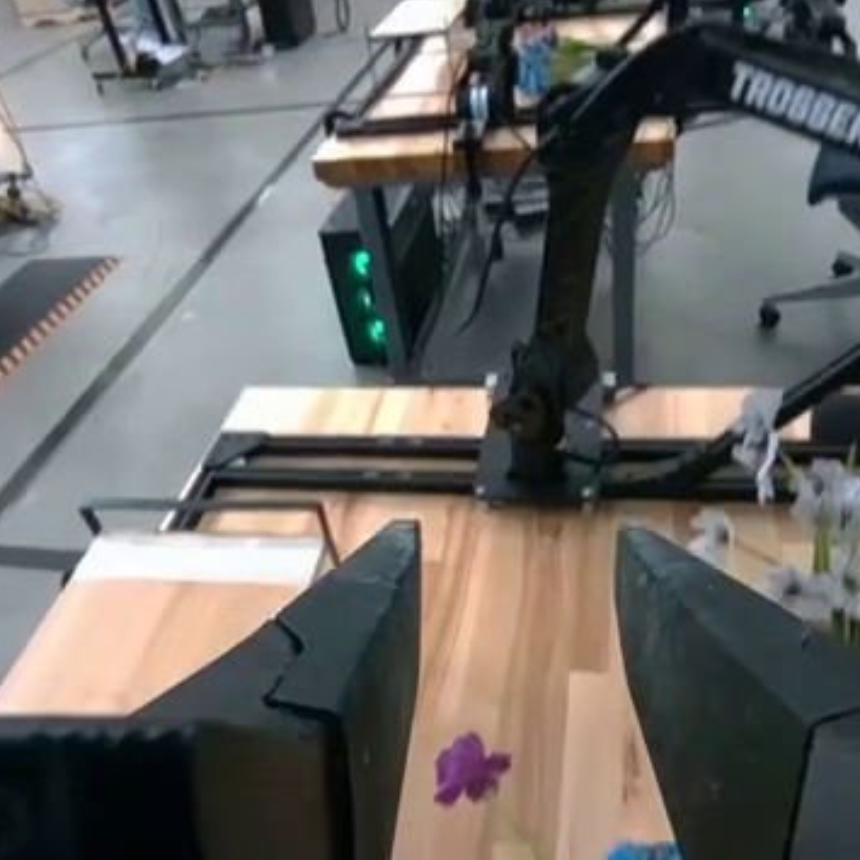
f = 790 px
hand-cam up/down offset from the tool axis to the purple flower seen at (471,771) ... down: 20.4 centimetres
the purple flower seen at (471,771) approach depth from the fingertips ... 17.7 centimetres
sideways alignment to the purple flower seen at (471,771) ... left: 0.5 centimetres
